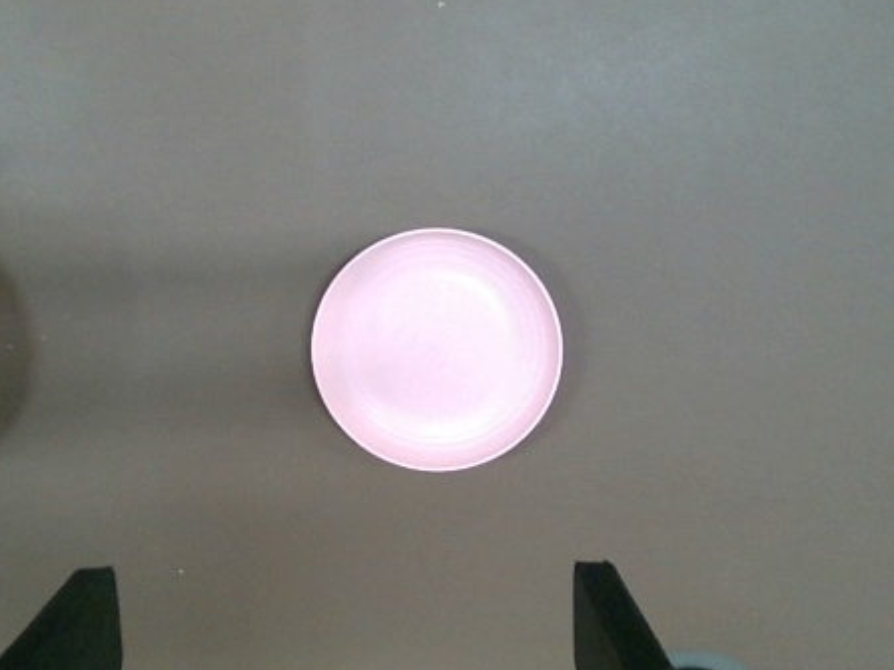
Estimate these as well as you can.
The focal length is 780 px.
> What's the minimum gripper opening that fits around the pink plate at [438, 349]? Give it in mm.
198 mm
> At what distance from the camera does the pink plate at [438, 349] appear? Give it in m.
0.616 m
